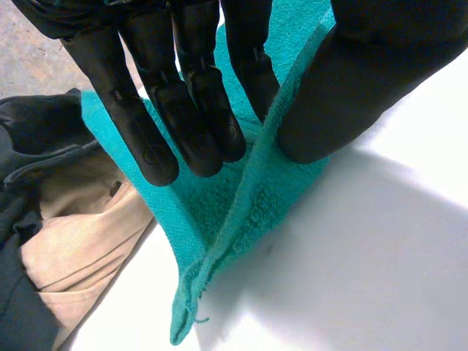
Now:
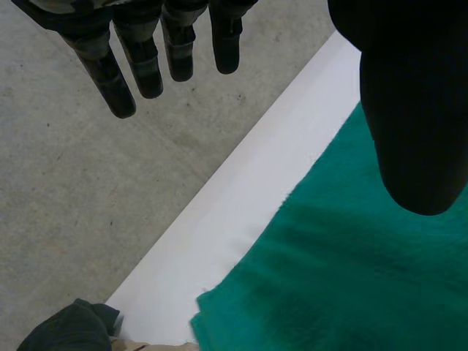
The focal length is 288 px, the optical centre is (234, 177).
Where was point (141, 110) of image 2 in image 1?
out of view
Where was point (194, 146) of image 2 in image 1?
out of view
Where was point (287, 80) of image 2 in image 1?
out of view
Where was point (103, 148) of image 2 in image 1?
out of view
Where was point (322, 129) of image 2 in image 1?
out of view
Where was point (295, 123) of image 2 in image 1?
out of view
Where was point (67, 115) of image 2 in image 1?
out of view
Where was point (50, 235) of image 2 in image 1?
[33, 55]
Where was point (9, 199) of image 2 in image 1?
out of view
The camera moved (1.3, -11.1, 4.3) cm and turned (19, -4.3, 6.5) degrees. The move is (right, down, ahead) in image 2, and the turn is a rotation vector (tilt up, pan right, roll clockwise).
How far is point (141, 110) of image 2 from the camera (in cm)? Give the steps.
Match in image 1: out of view, so can't triangulate
Depth ~ 62.7 cm
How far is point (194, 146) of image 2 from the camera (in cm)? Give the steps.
Match in image 1: out of view, so can't triangulate
Depth ~ 67.3 cm
